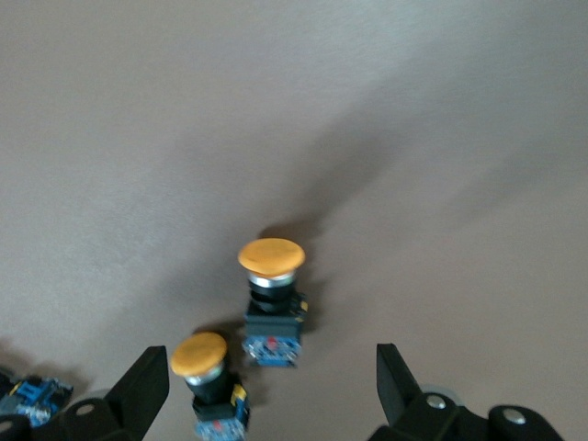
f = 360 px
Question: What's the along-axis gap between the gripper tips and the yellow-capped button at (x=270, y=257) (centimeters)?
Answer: The axial distance from the jaws to the yellow-capped button at (x=270, y=257) is 5.2 cm.

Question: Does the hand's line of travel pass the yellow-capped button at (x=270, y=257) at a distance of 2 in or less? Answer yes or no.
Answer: yes

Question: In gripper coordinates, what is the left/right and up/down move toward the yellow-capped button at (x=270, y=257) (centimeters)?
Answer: Aligning the claw with the yellow-capped button at (x=270, y=257) in gripper coordinates takes 0.4 cm left and 3.3 cm up.

